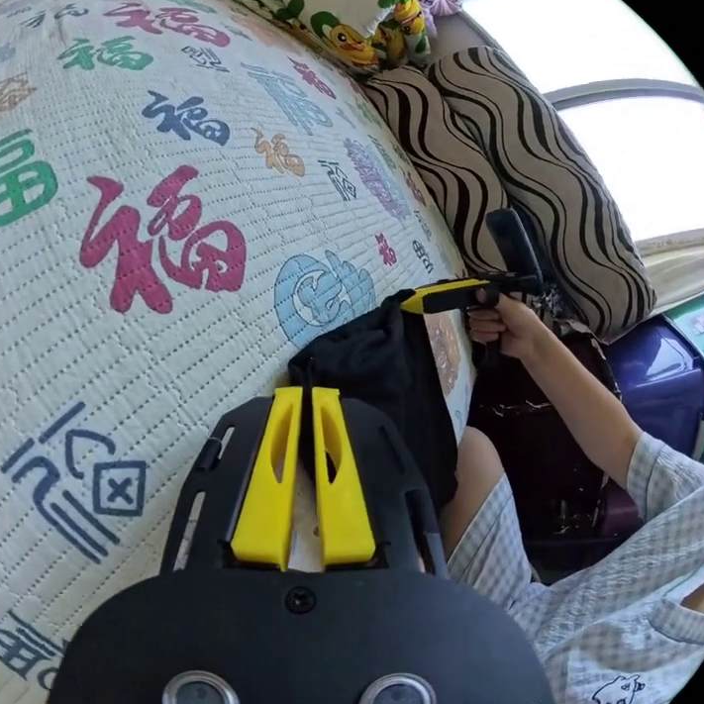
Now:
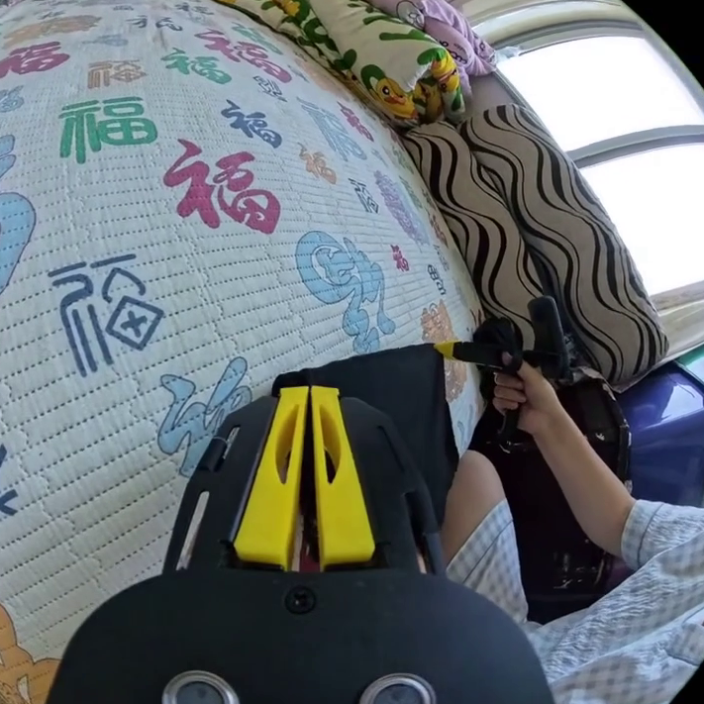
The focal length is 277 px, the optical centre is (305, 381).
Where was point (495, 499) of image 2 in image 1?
[495, 477]
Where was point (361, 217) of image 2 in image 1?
[340, 211]
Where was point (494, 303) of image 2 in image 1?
[478, 260]
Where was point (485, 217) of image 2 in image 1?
[463, 169]
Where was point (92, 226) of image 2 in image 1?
[16, 380]
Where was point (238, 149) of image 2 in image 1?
[173, 164]
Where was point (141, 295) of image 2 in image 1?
[112, 454]
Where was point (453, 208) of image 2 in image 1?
[428, 160]
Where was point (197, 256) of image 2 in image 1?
[158, 368]
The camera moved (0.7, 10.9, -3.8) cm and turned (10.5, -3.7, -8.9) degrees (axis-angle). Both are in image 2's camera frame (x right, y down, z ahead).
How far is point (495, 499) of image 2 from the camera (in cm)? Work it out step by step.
Match in image 1: (495, 477)
Lens distortion: too large to triangulate
Depth by eye ≈ 43.3 cm
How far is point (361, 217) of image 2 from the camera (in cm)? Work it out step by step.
Match in image 1: (340, 211)
Lens distortion: too large to triangulate
Depth by eye ≈ 38.5 cm
